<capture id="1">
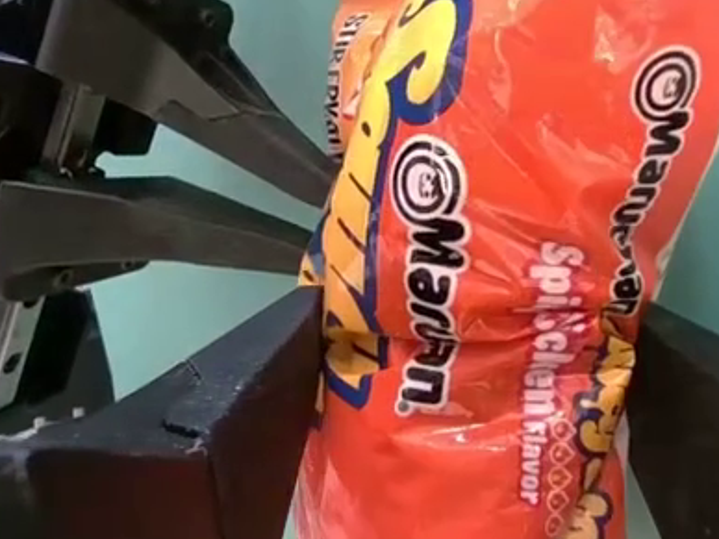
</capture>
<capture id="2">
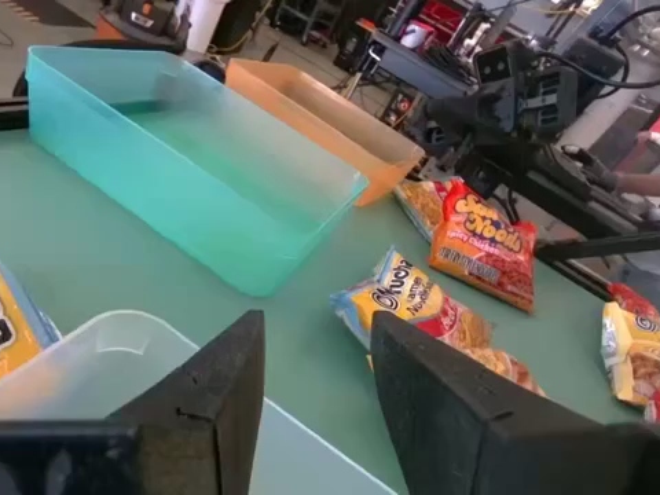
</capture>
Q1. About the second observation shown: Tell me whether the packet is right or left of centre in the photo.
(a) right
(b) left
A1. a

